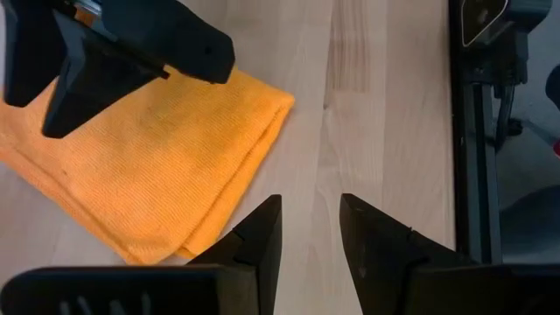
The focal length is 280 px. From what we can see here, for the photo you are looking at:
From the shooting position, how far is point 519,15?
0.17m

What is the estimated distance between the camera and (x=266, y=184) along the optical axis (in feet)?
0.68

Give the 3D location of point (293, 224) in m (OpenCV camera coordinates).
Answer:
(0.008, 0.044, 0.198)

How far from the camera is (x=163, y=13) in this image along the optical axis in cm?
12.2

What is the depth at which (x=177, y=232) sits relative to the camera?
200 mm

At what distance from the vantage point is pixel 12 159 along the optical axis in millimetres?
229

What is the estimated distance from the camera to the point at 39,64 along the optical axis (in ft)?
0.61

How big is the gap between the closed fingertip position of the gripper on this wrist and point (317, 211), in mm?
92

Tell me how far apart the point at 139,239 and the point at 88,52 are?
125 mm

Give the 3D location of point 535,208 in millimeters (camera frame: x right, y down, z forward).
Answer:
(169, 32, 188)

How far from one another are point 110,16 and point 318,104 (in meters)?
0.14

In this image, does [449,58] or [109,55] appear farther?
[449,58]

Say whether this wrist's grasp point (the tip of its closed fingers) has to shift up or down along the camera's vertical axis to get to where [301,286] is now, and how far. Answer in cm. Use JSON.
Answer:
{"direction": "down", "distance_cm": 6.4}

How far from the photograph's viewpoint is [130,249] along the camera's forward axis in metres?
0.20

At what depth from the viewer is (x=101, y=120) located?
0.23 metres

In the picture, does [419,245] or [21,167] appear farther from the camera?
[21,167]

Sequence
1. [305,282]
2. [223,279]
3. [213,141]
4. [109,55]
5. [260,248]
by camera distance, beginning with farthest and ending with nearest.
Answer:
1. [213,141]
2. [305,282]
3. [109,55]
4. [260,248]
5. [223,279]

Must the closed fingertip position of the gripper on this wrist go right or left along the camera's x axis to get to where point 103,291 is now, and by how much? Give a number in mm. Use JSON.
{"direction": "left", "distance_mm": 33}

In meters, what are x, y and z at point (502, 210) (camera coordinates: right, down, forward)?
(0.148, 0.033, 0.189)

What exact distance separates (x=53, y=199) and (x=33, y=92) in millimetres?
81

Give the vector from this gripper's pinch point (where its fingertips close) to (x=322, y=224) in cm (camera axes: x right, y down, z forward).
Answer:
(1.8, 2.5, 8.7)

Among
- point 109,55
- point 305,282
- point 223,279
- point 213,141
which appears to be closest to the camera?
point 223,279

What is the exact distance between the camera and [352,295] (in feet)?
0.60

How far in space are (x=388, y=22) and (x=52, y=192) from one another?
11.96 inches

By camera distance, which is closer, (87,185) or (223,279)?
(223,279)

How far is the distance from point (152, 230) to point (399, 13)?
26.2 cm

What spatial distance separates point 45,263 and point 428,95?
31.1 cm
